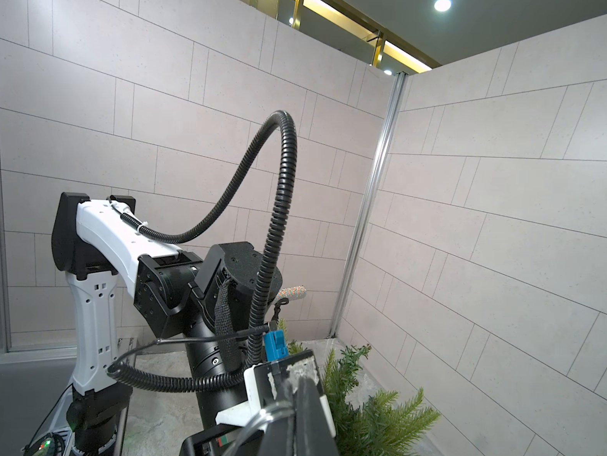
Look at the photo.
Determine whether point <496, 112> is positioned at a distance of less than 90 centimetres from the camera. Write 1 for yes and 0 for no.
1
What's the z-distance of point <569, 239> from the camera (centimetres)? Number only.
51.1
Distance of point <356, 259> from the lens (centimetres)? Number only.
103.4
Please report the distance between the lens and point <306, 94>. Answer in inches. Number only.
32.0
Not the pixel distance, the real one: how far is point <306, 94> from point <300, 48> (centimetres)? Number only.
11.1
